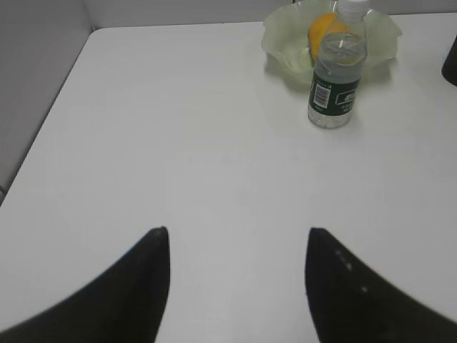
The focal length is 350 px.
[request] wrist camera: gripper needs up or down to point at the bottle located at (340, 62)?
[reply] Up.
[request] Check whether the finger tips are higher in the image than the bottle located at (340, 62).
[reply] No.
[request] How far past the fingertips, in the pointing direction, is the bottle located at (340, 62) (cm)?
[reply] 32.1 cm.
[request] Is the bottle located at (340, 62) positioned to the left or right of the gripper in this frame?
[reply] Right.
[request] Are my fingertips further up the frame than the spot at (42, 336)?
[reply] Yes.
